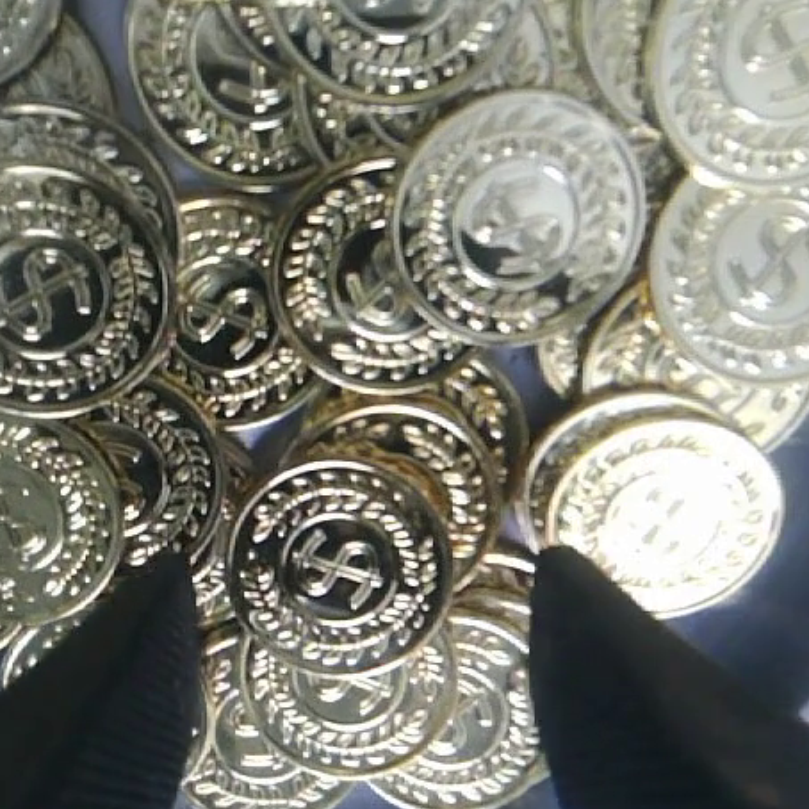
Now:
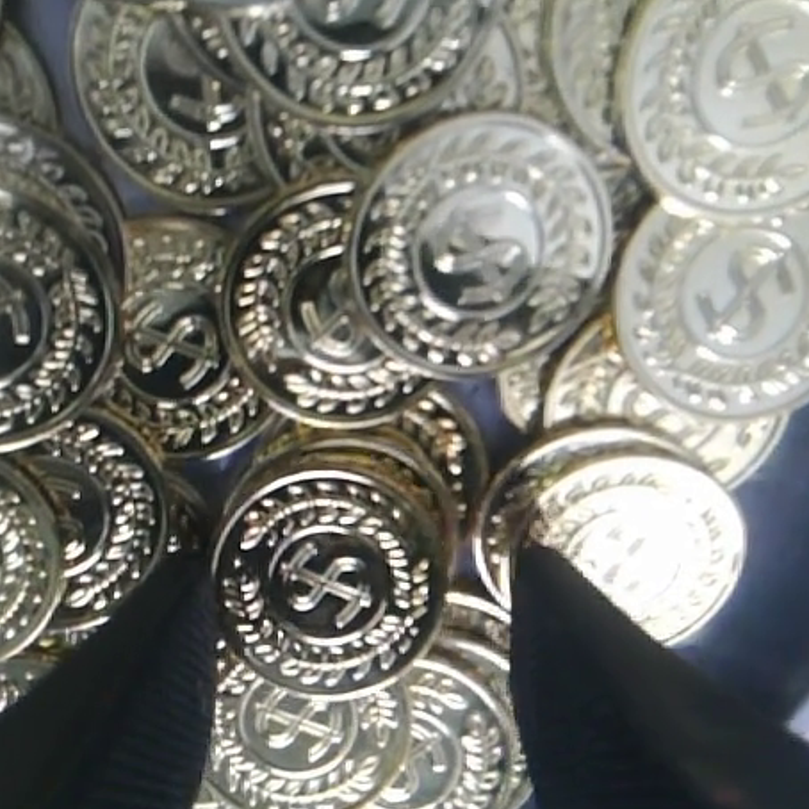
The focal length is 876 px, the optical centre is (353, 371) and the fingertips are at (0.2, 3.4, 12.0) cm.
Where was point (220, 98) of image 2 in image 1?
[265, 83]
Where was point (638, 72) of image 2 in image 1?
[666, 50]
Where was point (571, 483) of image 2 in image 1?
[610, 447]
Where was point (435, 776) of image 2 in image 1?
[482, 730]
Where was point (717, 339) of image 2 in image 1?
[750, 305]
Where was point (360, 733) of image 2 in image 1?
[409, 687]
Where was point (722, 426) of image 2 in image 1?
[758, 390]
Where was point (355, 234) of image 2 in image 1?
[397, 208]
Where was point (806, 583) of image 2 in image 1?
out of view
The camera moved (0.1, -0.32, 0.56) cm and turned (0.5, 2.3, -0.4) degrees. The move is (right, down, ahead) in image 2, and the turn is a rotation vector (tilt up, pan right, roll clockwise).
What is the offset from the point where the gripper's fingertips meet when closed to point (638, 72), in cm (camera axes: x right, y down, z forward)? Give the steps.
Same point in image 1: (666, 50)
Lens distortion: small, but the shift is too small to rely on once the turn is undone
Depth ≈ 10.5 cm
Right of the camera = (x - centre x) · depth / focal length = (638 - 353) · 10.5 / 876 = 3.4 cm
Down from the camera = (y - centre y) · depth / focal length = (72 - 371) · 10.5 / 876 = -3.6 cm
Offset = (right, down, depth) - fingertips = (3.4, -3.6, 10.5) - (0.2, 3.4, 12.0) = (3.2, -7.0, -1.5) cm
Is that point where the fingertips would close? no
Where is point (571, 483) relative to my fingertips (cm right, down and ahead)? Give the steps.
Same point in image 1: (610, 447)
Lens distortion: small
Without the rotation = (610, 447) rotated by (-0.5, -2.3, 0.4) degrees = (572, 455)
Parallax in y = 455 - 483 = -28 px
Pixels from centre = 455 - 371 = 84 px
Depth = (focal length · move down - pixels from centre · move ahead) / parallax = (876 · (-0.32) - 84 · 0.56) / (-28) = (-280.32 - 47.04) / (-28) = -327.36 / (-28) = 11.7 cm
Right of the camera = (x - centre x) · depth / focal length = (571 - 353) · 11.7 / 876 = 2.9 cm
Down from the camera = (y - centre y) · depth / focal length = (483 - 371) · 11.7 / 876 = 1.5 cm
Offset = (right, down, depth) - fingertips = (2.9, 1.5, 11.7) - (0.2, 3.4, 12.0) = (2.7, -1.9, -0.3) cm
Is that point where the fingertips would close? no
